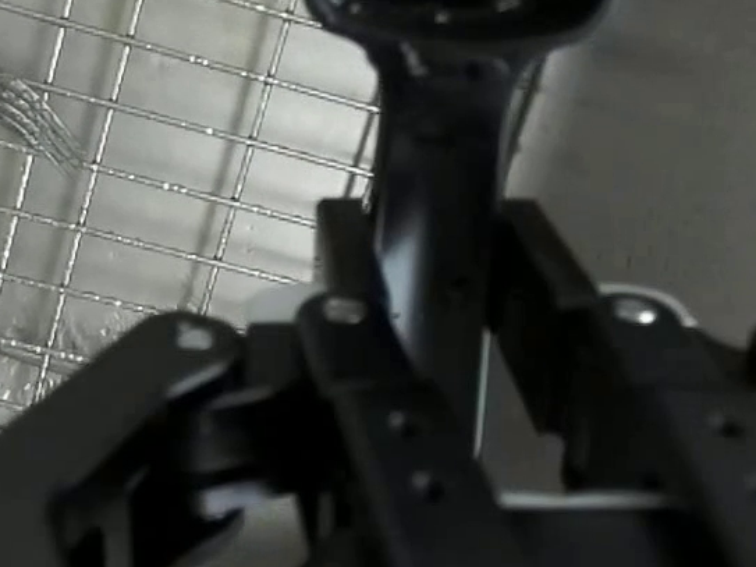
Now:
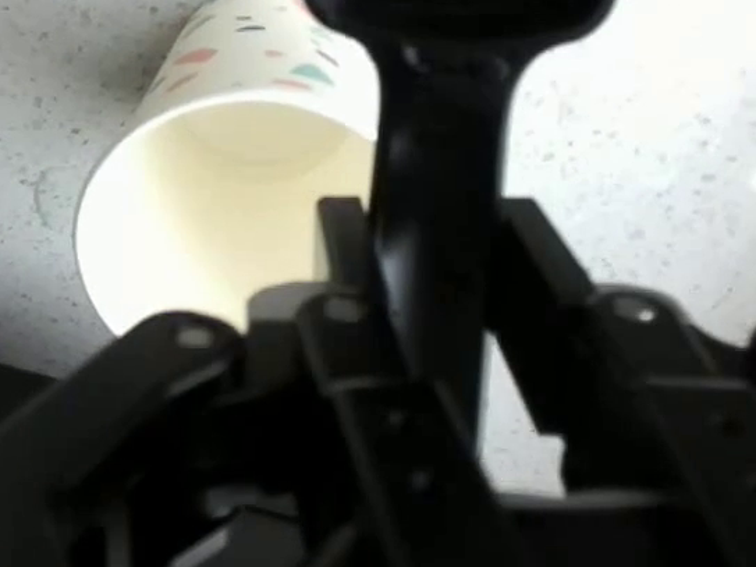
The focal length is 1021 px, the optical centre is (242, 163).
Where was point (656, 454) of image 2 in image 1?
on the gripper
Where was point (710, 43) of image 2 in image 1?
out of view
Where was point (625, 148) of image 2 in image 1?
out of view
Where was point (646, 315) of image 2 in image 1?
on the gripper
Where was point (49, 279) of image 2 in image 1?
out of view
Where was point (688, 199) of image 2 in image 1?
out of view
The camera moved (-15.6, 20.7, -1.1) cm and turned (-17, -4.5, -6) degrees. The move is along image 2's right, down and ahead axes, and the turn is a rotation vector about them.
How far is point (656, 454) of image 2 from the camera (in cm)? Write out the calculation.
In image 1: it moves with the camera, so can't triangulate
Depth by eye ≈ 10.2 cm
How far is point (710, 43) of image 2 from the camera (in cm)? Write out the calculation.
In image 1: out of view, so can't triangulate
Depth by eye ≈ 34.2 cm
